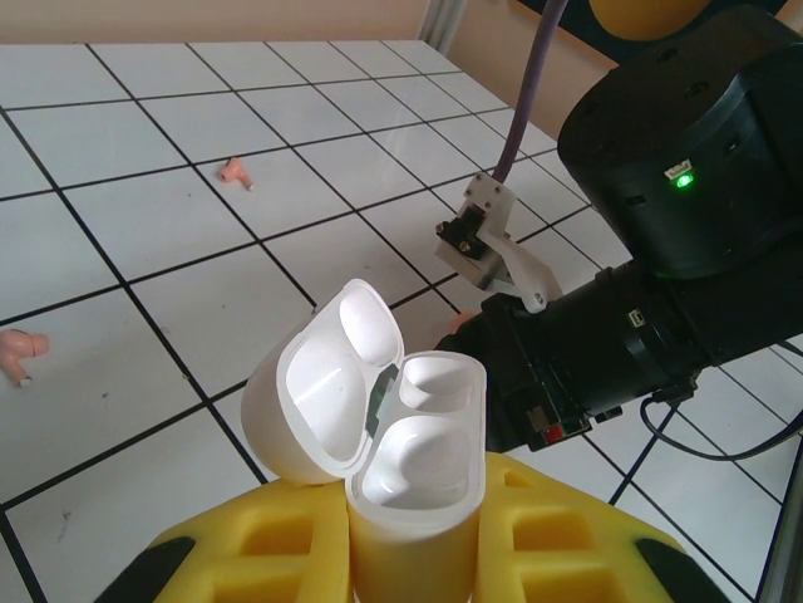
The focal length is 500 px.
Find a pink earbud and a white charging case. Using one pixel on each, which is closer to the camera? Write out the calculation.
Pink earbud: at (18, 344), depth ≈ 25.9 cm
White charging case: at (408, 452), depth ≈ 8.4 cm
Depths: 8.4 < 25.9
Closer to the camera: white charging case
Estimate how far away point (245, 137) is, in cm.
45.8
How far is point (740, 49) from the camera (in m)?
0.139
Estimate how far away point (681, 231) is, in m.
0.159
